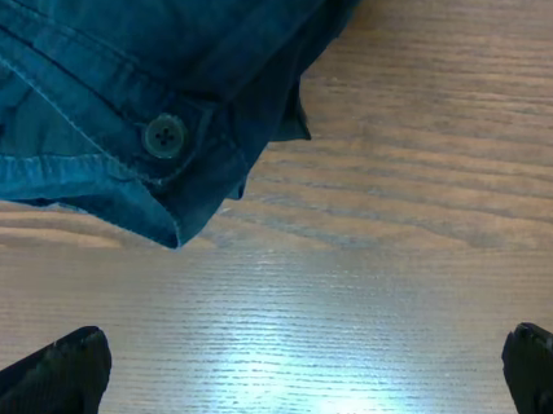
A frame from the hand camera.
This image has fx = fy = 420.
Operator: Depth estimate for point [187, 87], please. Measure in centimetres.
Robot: 16.7
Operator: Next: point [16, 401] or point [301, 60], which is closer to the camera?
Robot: point [16, 401]
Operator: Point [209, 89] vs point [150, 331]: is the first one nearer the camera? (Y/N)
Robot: Y
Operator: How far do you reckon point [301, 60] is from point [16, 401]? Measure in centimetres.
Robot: 15.1
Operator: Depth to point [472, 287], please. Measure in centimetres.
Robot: 26.3
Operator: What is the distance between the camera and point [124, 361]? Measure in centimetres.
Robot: 27.8
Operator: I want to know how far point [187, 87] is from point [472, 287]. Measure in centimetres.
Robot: 21.2
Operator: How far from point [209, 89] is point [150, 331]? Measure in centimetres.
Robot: 17.5
